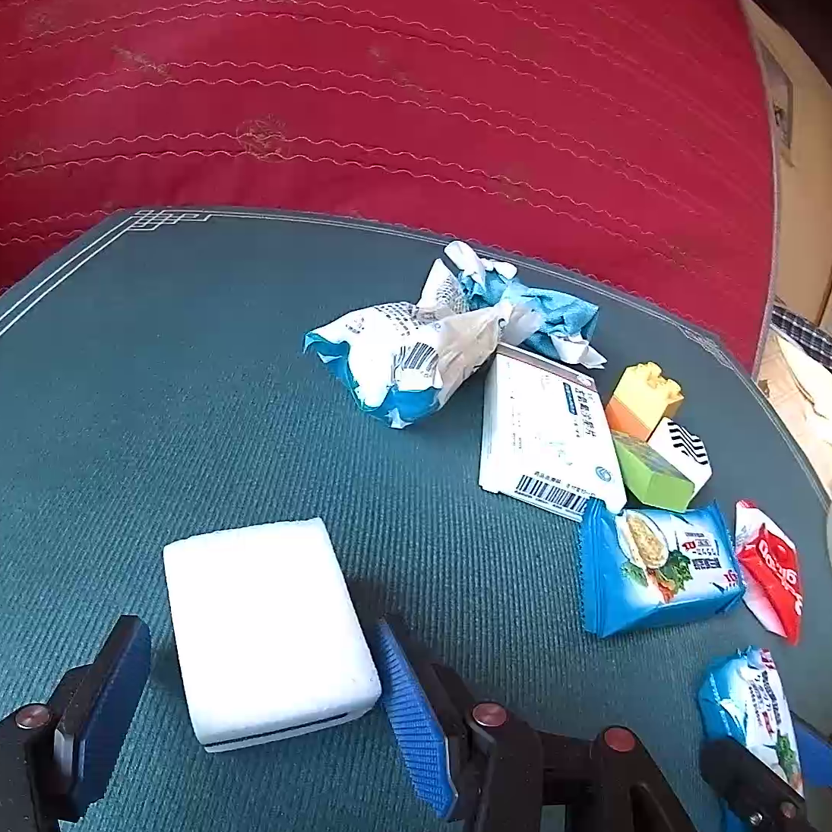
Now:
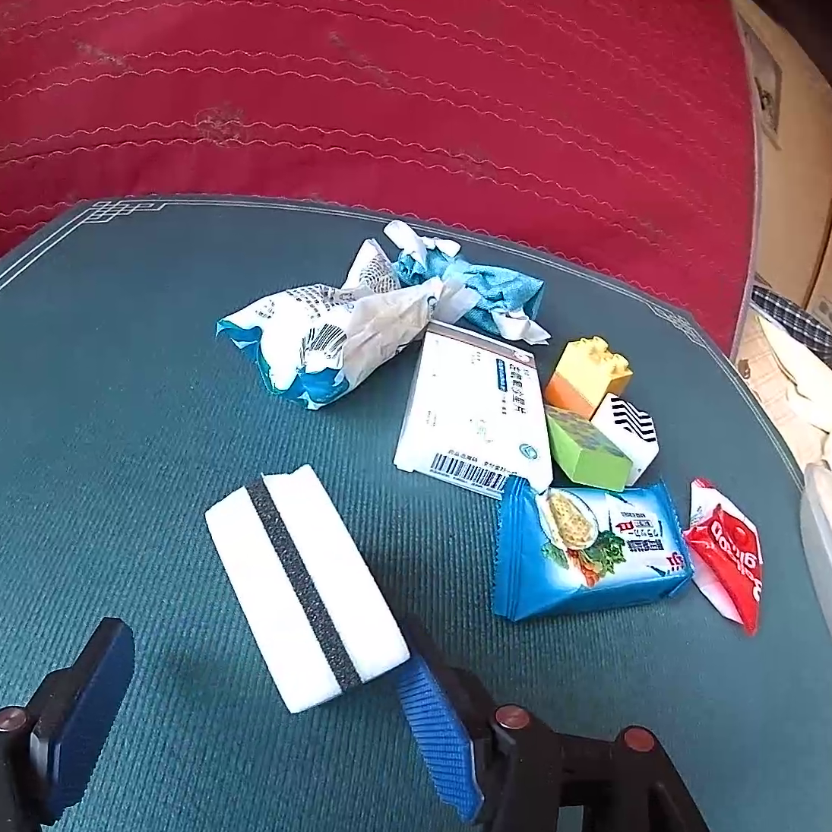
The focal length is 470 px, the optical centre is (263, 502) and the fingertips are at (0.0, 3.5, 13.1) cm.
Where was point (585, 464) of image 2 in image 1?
[655, 487]
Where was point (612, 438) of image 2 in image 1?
[671, 461]
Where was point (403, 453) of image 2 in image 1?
[489, 475]
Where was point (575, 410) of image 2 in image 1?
[633, 433]
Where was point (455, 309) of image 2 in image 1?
[521, 332]
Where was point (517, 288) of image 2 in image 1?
[576, 312]
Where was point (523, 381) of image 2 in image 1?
[589, 404]
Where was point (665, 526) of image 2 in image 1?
[721, 545]
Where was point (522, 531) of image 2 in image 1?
[602, 551]
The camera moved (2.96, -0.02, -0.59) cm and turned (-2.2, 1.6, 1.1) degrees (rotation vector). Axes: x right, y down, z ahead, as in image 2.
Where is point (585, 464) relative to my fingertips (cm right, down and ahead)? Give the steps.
Same point in image 1: (655, 487)
Lens distortion: too large to triangulate
Depth by eye ≈ 15.3 cm
Right of the camera ≈ 12.7 cm
Down from the camera ≈ -1.5 cm
Offset = (right, down, depth) - fingertips = (12.7, -1.5, 15.3) - (0.0, 3.5, 13.1) = (12.7, -5.0, 2.2) cm
Would closing now pinch that exact spot? no
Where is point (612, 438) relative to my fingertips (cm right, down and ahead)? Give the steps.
Same point in image 1: (671, 461)
Lens distortion: too large to triangulate
Depth by eye ≈ 17.3 cm
Right of the camera ≈ 16.2 cm
Down from the camera ≈ -3.0 cm
Offset = (right, down, depth) - fingertips = (16.2, -3.0, 17.3) - (0.0, 3.5, 13.1) = (16.2, -6.5, 4.2) cm
Would closing now pinch that exact spot? no
